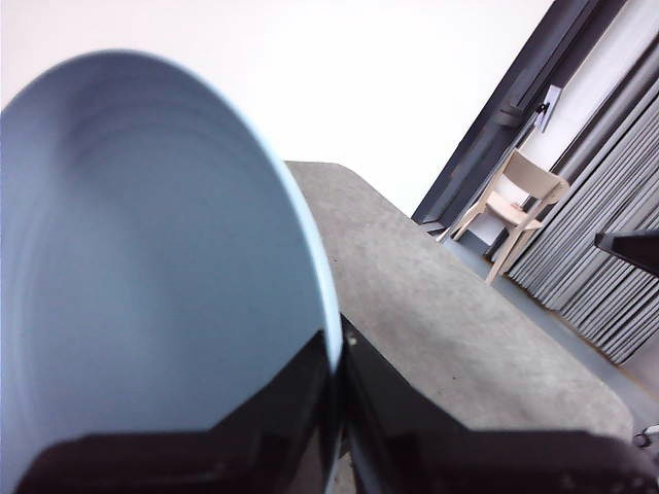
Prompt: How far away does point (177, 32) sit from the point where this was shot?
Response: ~674 millimetres

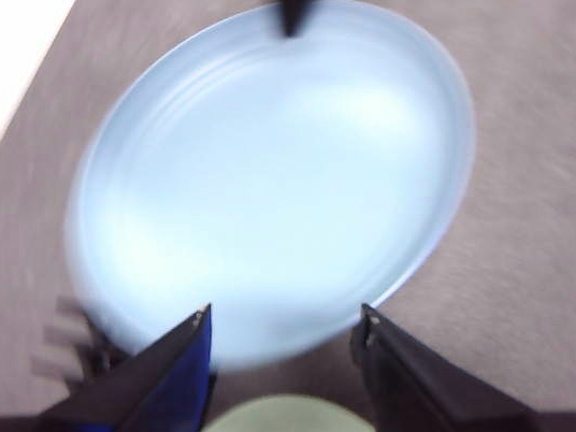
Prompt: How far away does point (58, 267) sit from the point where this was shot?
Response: ~550 millimetres

